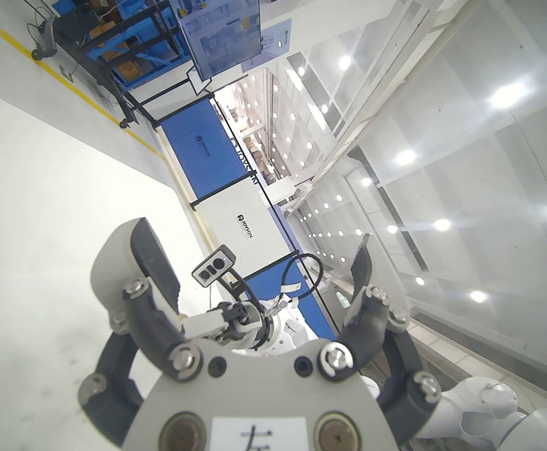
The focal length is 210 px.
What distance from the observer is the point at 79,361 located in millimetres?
177

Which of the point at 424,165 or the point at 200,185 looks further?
the point at 424,165

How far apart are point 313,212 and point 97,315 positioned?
27.287 feet

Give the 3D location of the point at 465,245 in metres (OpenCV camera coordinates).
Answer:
(5.788, 0.561, 5.573)

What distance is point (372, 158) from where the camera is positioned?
288.50 inches

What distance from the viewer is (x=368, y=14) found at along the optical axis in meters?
3.132

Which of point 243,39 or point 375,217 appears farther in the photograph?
point 375,217

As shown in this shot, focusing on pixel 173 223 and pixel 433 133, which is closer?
pixel 173 223

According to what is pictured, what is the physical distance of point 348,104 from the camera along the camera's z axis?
6.447m

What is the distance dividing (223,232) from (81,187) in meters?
3.032

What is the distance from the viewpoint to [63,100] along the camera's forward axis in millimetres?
1356

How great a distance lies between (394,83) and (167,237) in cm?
747.7

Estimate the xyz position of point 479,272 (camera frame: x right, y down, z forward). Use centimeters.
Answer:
(614.3, 132.8, 542.8)

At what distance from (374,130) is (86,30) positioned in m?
7.819

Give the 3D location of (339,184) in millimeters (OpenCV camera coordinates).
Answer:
(2907, -1639, 7979)

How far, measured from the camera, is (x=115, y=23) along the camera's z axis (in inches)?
73.97

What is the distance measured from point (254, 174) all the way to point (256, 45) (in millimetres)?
1598

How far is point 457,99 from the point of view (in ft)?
15.477

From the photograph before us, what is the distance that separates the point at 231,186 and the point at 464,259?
23.166 ft

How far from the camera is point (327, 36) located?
3260mm

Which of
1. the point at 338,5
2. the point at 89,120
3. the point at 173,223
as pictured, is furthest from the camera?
the point at 338,5

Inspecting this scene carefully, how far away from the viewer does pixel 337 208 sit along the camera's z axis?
810.8cm

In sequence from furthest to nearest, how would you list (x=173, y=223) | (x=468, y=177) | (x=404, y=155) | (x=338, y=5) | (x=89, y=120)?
1. (x=404, y=155)
2. (x=468, y=177)
3. (x=338, y=5)
4. (x=89, y=120)
5. (x=173, y=223)
